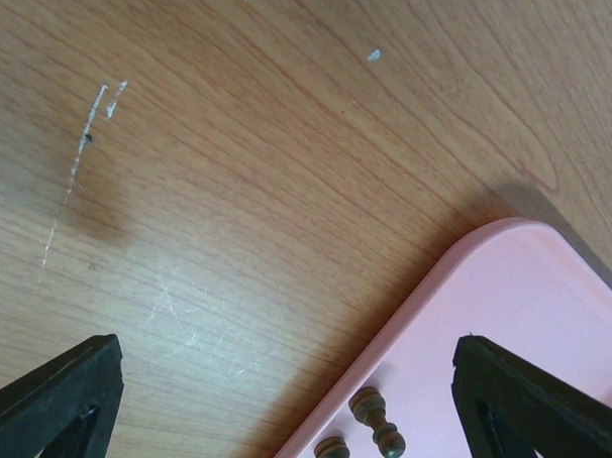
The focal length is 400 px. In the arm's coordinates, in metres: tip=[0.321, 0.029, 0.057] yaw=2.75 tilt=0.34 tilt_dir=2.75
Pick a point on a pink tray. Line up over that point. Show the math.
Pink tray: at (512, 285)
Spot straight below the gripper: (244, 267)
Error right in the image ≈ 0.124 m
Error up in the image ≈ -0.033 m
Image right, in the arm's axes = (cos(yaw), sin(yaw)) = (cos(2.75), sin(2.75)) = (-0.924, 0.382)
Image up, in the arm's axes = (-sin(yaw), cos(yaw)) = (-0.382, -0.924)
Move = error right × image right + error up × image up = 0.124 × (-0.924, 0.382) + (-0.033) × (-0.382, -0.924) = (-0.102, 0.078) m
New position = tip + move = (0.321, 0.029) + (-0.102, 0.078) = (0.219, 0.107) m
Distance to move = √((-0.102)² + 0.078²) = 0.128 m
Lined up already (within 0.02 m)? 0.128 ≥ 0.02, so no
